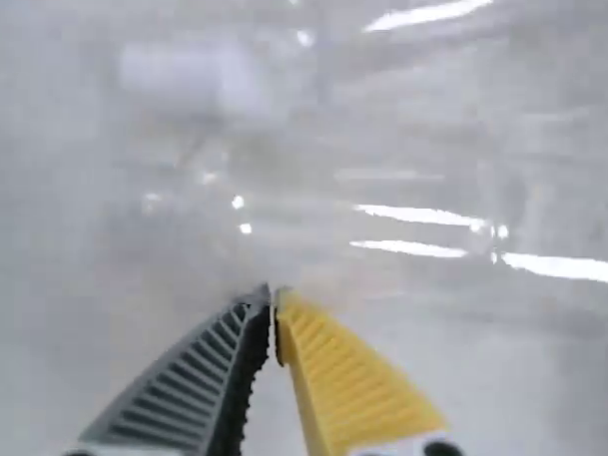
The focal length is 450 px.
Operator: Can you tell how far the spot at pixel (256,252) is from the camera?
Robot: The depth is 5.4 inches.
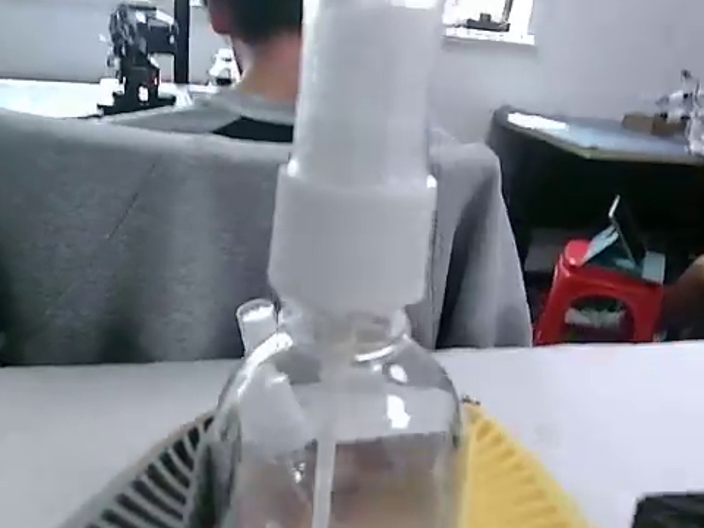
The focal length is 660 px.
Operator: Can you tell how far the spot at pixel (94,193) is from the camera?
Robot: The depth is 20.2 inches.
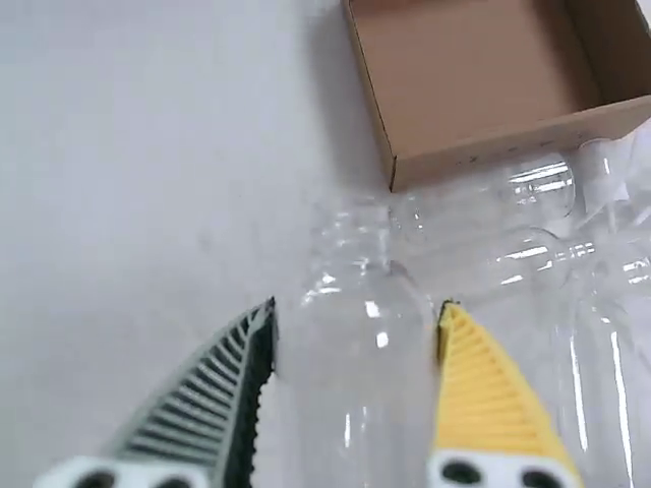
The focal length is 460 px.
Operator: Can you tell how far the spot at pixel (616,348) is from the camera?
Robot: The depth is 10.7 inches.
